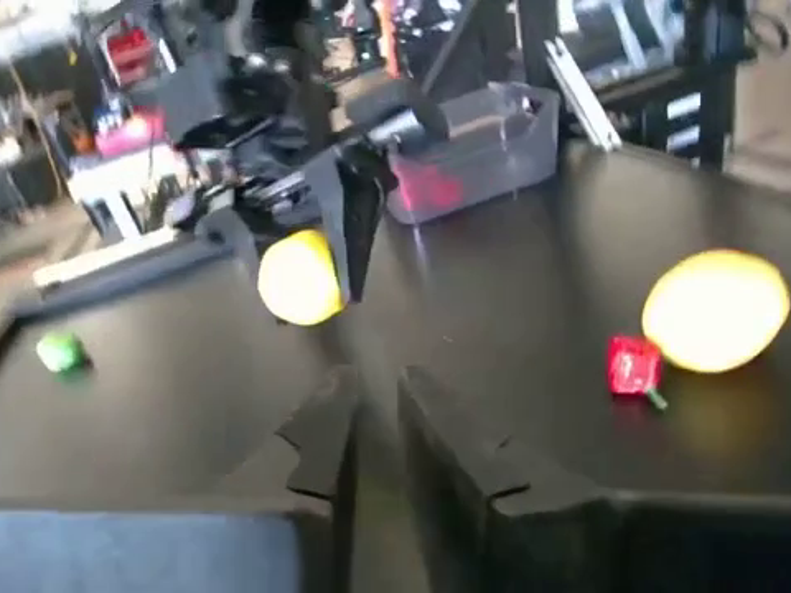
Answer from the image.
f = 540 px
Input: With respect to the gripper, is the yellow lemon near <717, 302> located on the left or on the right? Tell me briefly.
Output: For alignment with the yellow lemon near <717, 302>, the direction of travel is right.
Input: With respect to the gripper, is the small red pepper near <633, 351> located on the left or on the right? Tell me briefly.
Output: For alignment with the small red pepper near <633, 351>, the direction of travel is right.
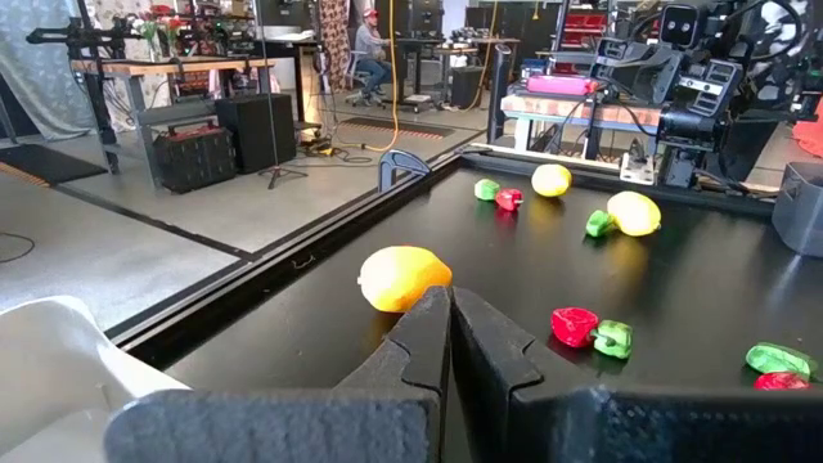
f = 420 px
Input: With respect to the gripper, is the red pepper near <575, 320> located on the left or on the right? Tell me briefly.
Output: For alignment with the red pepper near <575, 320>, the direction of travel is right.
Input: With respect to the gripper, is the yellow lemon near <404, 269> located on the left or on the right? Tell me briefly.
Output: For alignment with the yellow lemon near <404, 269>, the direction of travel is left.
